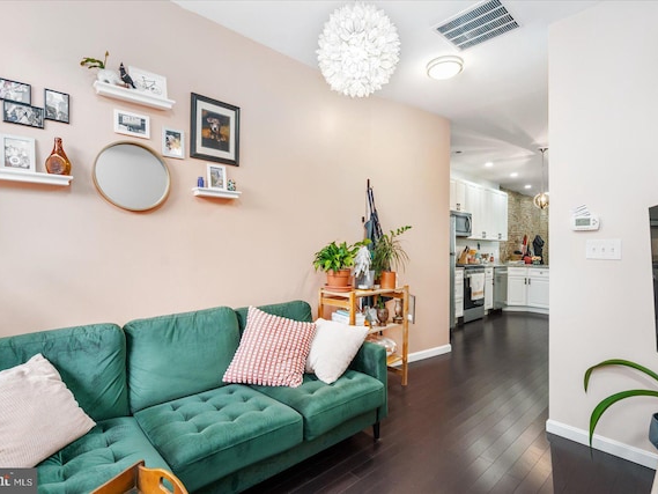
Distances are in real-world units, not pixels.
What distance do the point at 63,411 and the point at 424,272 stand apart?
329 cm

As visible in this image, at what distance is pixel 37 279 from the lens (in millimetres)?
1682

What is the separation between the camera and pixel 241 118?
2424mm

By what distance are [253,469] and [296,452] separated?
9.3 inches

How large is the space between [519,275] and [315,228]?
18.1ft

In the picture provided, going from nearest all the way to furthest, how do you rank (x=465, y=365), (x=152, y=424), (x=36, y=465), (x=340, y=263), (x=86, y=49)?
(x=36, y=465), (x=152, y=424), (x=86, y=49), (x=340, y=263), (x=465, y=365)

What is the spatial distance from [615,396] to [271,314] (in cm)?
208

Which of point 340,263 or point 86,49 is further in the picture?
point 340,263

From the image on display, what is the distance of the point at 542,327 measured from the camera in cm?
525

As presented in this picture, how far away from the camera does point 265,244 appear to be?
2.54m

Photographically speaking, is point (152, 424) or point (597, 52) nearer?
point (152, 424)

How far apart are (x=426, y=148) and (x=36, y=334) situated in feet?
12.1

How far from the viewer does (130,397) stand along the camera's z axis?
5.56 feet

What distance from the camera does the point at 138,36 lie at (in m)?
1.99

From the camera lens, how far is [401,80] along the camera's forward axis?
3.03 m

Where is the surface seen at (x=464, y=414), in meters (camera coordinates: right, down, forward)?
(1.01, 1.25, 2.45)

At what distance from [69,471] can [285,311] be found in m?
1.39

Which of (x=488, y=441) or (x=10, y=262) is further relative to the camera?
(x=488, y=441)

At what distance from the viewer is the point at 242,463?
1.43 meters

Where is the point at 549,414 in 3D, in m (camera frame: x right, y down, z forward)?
(1.52, 1.16, 2.28)

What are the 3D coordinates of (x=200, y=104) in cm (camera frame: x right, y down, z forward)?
(-86, -96, 222)

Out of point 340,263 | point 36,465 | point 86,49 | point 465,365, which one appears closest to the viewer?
point 36,465

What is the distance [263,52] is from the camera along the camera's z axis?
254 cm
